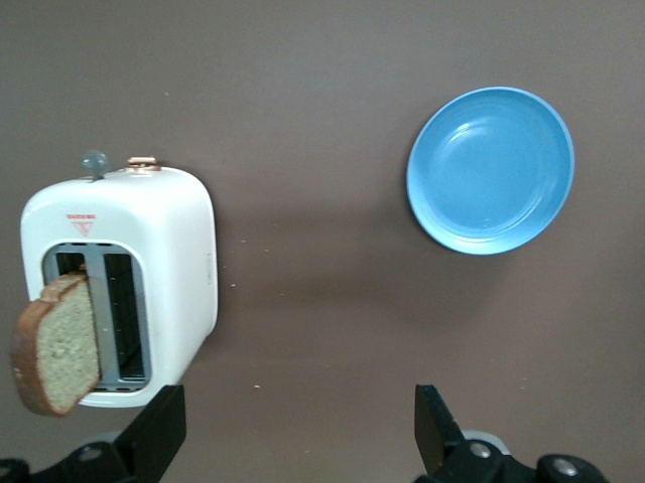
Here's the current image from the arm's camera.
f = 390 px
300 millimeters wide hole, the blue plate at (491, 163) pass or not
Answer: Yes.
Let me know the depth of the brown bread slice at (54, 354). I need it in millimetres.
Answer: Approx. 309 millimeters.
how far away is the blue plate at (491, 163) from the camera in this shot
I need it in millimetres.
Answer: Approx. 479 millimeters.
